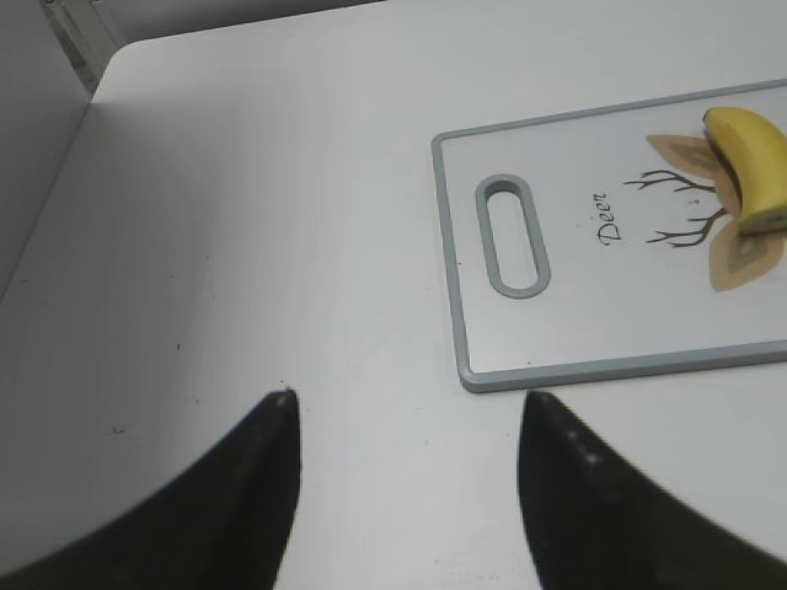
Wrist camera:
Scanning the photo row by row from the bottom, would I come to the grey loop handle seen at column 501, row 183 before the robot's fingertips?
No
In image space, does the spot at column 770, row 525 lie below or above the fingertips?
Below
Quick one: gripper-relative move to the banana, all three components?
8.7 inches right, then 0.6 inches up, then 11.4 inches forward
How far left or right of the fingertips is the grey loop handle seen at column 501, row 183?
2.8 inches right
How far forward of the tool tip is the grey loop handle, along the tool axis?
Approximately 13.1 inches
